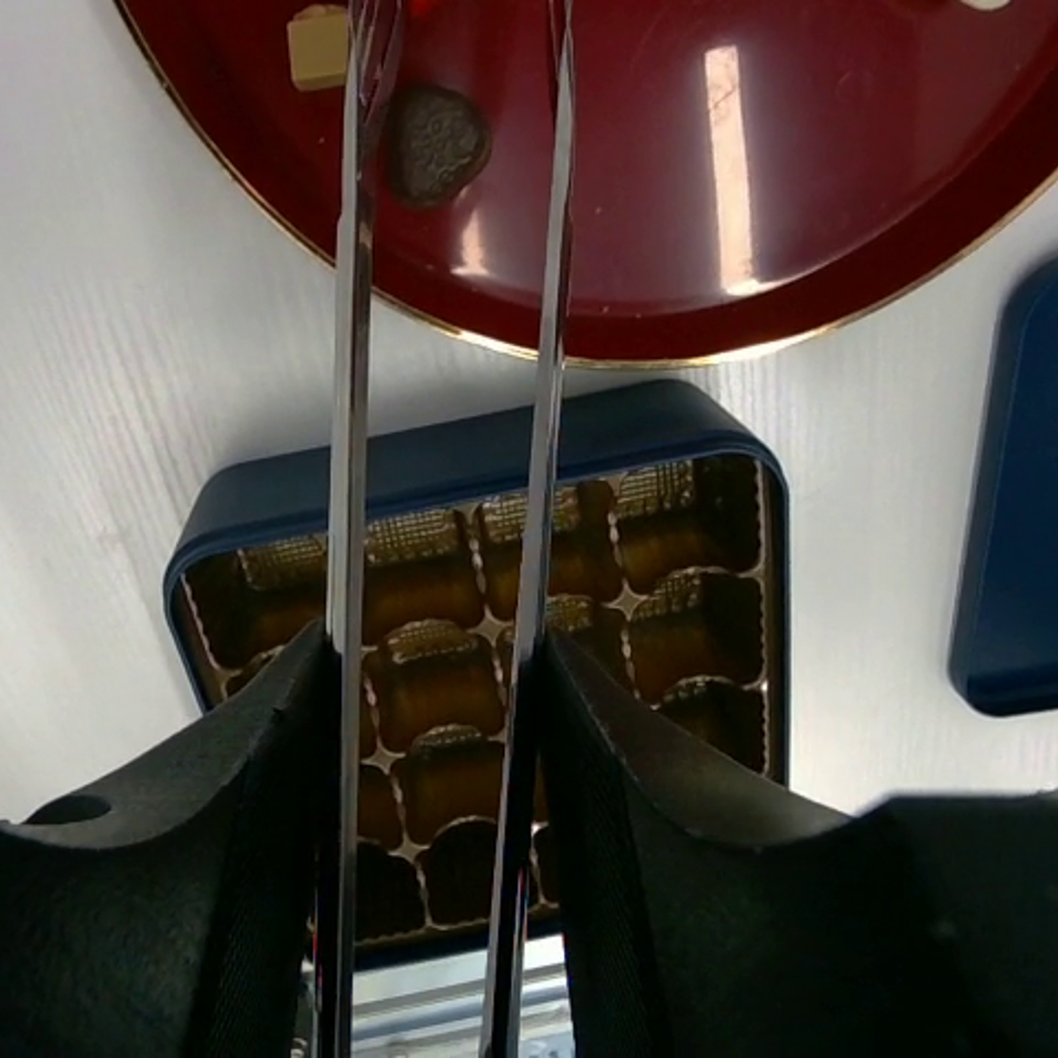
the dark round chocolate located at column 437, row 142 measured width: 28 millimeters
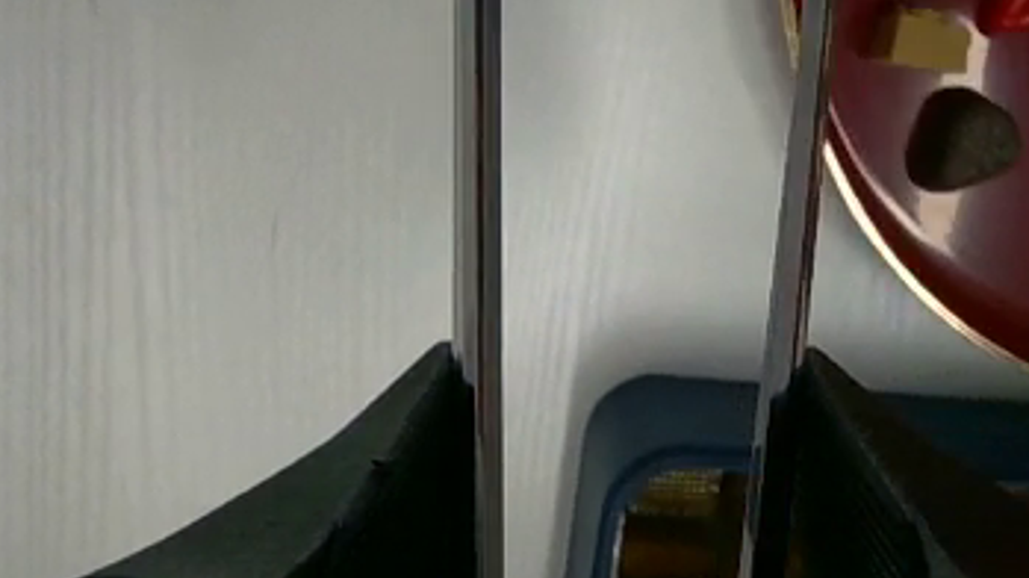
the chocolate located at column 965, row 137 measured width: 32 millimeters
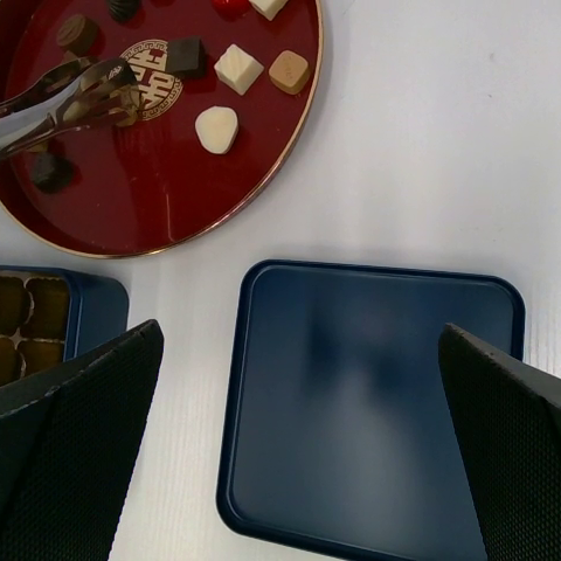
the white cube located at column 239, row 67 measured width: 30 millimeters
